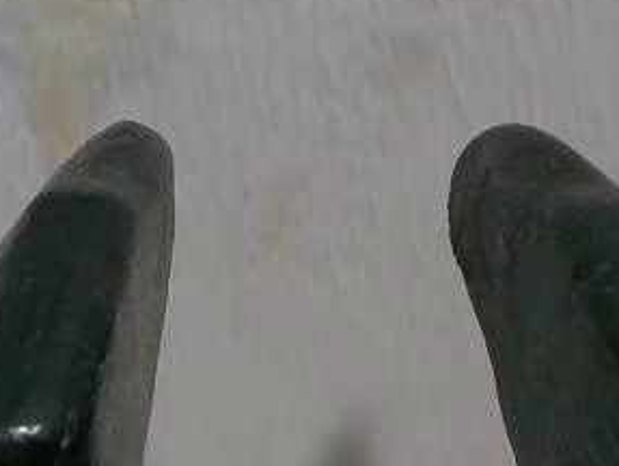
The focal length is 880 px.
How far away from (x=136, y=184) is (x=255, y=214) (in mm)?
68

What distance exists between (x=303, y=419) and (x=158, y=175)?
0.10 m

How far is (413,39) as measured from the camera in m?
0.12

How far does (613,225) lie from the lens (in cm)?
7.5

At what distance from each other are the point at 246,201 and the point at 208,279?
20mm

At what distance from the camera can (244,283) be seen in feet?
0.52

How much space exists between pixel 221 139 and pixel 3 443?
88 mm

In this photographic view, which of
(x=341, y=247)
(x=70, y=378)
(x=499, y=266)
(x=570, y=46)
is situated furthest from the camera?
(x=341, y=247)

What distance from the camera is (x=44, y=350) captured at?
61 mm

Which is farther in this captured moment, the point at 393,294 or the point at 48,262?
the point at 393,294

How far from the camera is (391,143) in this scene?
137mm

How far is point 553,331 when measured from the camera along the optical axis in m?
0.07

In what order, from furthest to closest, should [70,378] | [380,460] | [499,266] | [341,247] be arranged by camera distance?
1. [380,460]
2. [341,247]
3. [499,266]
4. [70,378]

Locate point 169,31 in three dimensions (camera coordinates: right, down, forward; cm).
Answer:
(-2.1, -3.1, 12.9)

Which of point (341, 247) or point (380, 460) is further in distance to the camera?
point (380, 460)

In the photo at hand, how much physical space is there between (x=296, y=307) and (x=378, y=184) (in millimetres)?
31

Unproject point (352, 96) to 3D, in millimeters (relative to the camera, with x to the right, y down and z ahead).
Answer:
(6, -21, 132)

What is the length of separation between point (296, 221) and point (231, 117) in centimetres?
2.2

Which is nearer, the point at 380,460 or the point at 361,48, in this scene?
the point at 361,48

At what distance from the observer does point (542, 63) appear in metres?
0.12

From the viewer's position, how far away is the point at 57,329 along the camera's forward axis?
6.3cm

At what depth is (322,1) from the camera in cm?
12.3

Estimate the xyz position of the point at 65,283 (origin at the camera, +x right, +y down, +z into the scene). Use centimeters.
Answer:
(-1.9, 0.4, 6.6)
